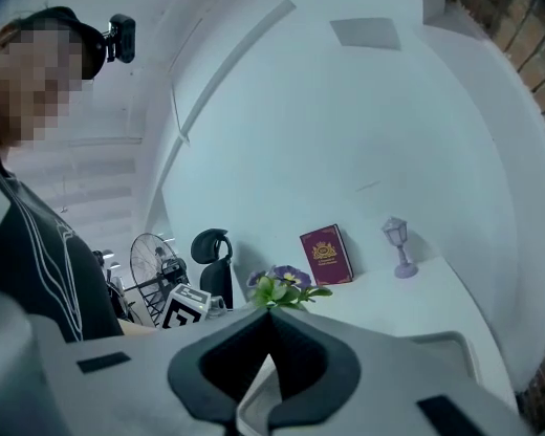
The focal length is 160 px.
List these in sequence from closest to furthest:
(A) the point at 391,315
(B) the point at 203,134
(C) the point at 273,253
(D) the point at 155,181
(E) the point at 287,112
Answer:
(A) the point at 391,315
(E) the point at 287,112
(C) the point at 273,253
(B) the point at 203,134
(D) the point at 155,181

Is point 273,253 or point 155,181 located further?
point 155,181

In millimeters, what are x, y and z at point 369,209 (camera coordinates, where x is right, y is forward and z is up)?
(337, 501, 33)

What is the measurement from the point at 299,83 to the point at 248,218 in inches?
27.84

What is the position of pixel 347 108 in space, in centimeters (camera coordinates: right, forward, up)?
(27.1, 48.3, 40.1)

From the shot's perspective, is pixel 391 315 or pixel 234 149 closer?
pixel 391 315

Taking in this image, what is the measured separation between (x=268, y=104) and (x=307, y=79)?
21.6 centimetres

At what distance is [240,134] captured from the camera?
0.819 metres

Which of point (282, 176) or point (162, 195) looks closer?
point (282, 176)

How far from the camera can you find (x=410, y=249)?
428 millimetres

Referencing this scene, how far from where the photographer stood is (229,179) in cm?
92.9

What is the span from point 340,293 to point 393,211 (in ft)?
1.086

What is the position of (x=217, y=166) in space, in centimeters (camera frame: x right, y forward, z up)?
(-35.9, 98.4, 34.2)

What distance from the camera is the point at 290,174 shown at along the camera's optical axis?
67.3 cm

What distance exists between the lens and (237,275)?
103.6 cm

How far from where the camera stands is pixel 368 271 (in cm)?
52.5

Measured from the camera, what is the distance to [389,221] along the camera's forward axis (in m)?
0.410

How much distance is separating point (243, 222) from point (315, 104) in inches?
27.17

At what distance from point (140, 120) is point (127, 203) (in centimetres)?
239.6

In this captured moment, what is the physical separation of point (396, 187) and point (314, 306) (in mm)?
473

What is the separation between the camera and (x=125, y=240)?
3445 mm

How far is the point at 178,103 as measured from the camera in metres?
1.167

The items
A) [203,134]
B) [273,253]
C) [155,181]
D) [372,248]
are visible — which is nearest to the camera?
[372,248]
